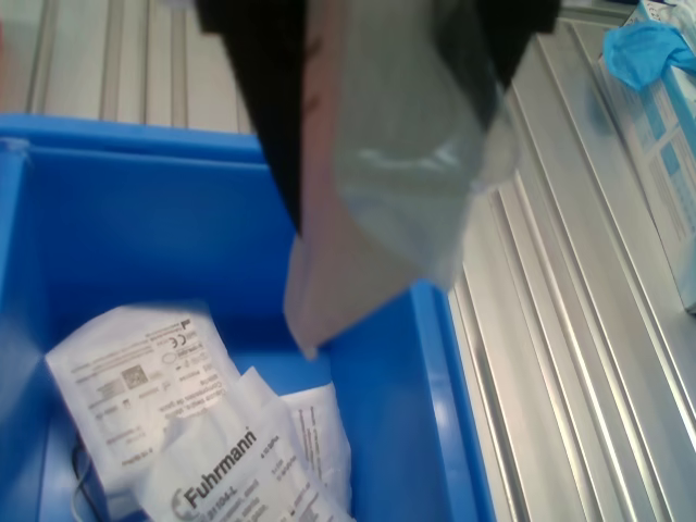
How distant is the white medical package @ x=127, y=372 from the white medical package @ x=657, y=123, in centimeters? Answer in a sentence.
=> Measured in 3D, the distance from the white medical package @ x=657, y=123 to the white medical package @ x=127, y=372 is 40.5cm.
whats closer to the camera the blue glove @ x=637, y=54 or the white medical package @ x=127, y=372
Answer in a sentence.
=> Out of the blue glove @ x=637, y=54 and the white medical package @ x=127, y=372, closest to the camera is the white medical package.
